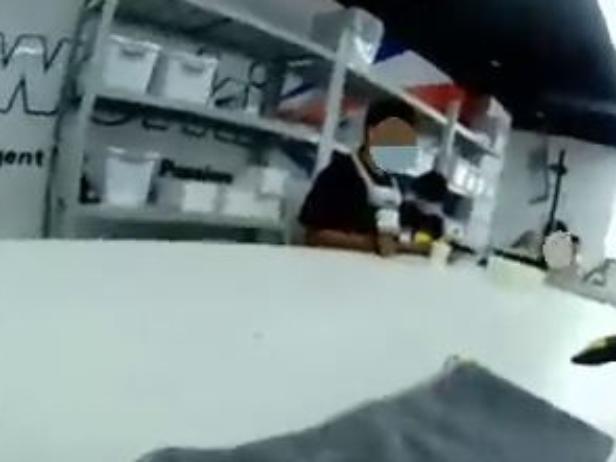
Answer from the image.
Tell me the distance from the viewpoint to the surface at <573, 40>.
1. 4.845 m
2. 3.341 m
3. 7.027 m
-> 2.
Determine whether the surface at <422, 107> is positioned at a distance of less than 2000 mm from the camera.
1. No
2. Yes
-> 1.
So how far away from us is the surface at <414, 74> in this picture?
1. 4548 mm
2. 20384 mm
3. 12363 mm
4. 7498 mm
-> 1.
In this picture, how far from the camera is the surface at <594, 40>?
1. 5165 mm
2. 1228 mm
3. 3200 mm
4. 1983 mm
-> 3.
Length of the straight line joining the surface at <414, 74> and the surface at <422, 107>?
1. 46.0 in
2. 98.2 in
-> 1.
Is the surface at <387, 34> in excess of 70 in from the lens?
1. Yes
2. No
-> 1.
